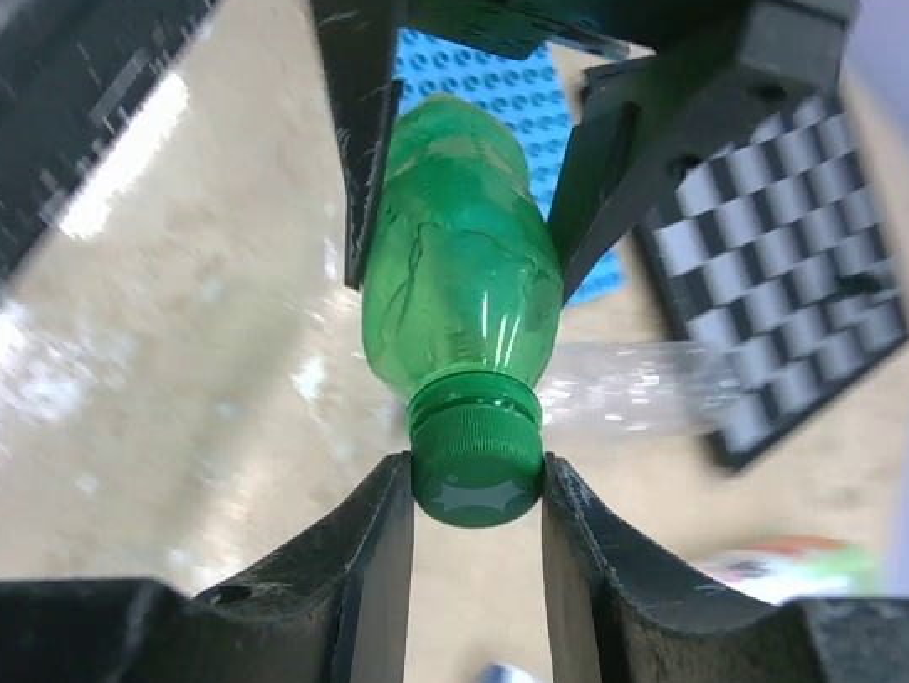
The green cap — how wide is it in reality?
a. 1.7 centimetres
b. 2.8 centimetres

b

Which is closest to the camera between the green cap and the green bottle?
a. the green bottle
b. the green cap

b

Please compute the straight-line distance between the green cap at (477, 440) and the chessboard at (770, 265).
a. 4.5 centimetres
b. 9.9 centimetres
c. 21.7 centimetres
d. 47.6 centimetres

d

